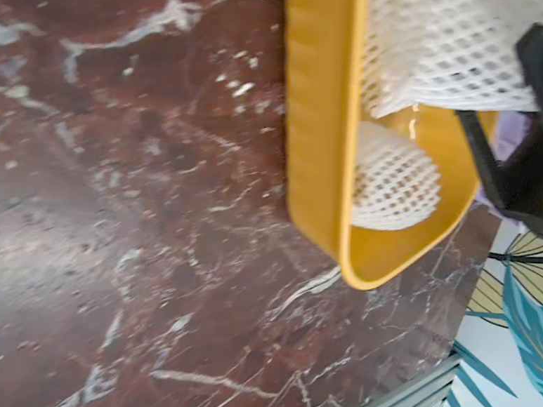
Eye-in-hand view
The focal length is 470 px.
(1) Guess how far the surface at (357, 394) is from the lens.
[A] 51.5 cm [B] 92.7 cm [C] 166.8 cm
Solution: [A] 51.5 cm
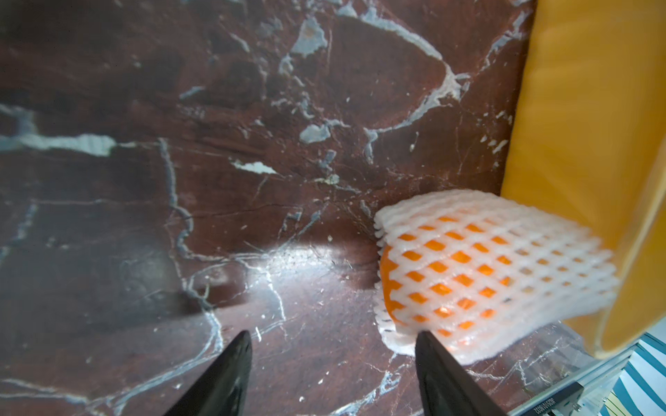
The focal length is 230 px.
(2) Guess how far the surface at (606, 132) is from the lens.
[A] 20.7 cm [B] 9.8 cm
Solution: [B] 9.8 cm
